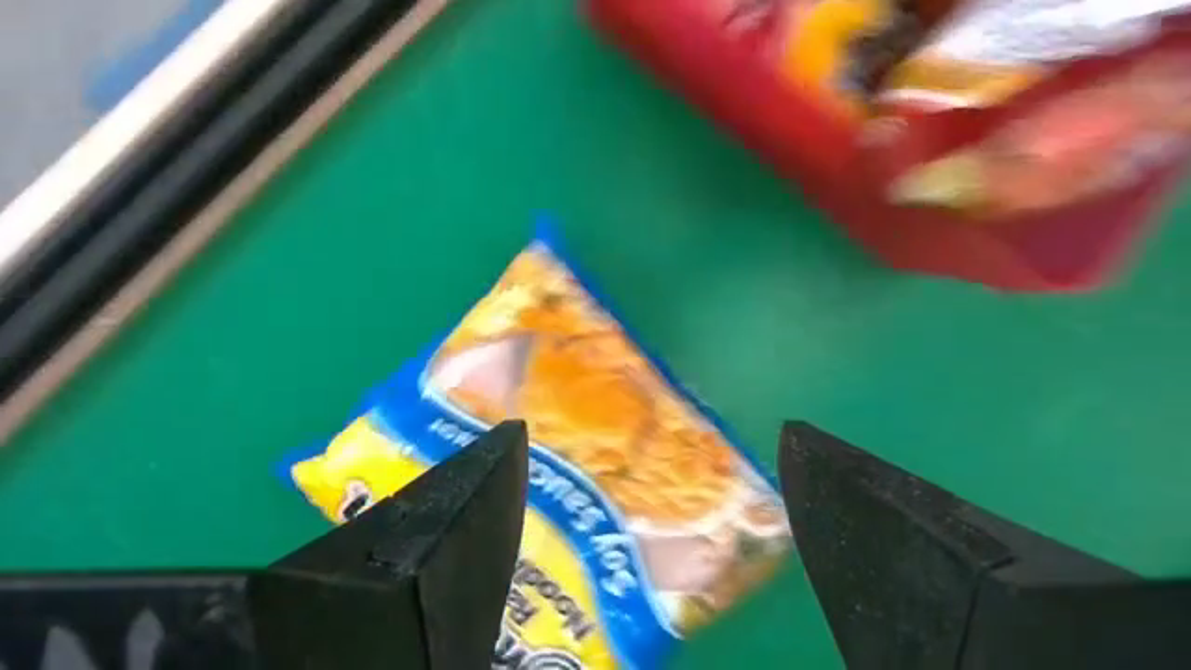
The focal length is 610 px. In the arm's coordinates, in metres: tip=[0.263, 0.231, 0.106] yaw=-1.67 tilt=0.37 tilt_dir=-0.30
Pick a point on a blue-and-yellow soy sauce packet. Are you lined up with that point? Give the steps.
Blue-and-yellow soy sauce packet: pixel (561, 447)
Spot straight below the gripper: (616, 407)
Gap right in the picture ≈ -0.017 m
Gap up in the picture ≈ -0.012 m
Picture right, in the arm's axes = (cos(yaw), sin(yaw)) = (cos(-1.67), sin(-1.67)) = (-0.099, -0.995)
Picture up, in the arm's axes = (-sin(yaw), cos(yaw)) = (0.995, -0.099)
Move = gap right × picture right + gap up × picture up = -0.017 × (-0.099, -0.995) + (-0.012) × (0.995, -0.099) = (-0.010, 0.018) m
Target = tip + move = (0.263, 0.231) + (-0.010, 0.018) = (0.253, 0.249) m
Length of the move = √((-0.010)² + 0.018²) = 0.021 m
Lined up (within 0.02 m)? 0.021 ≥ 0.02, so no
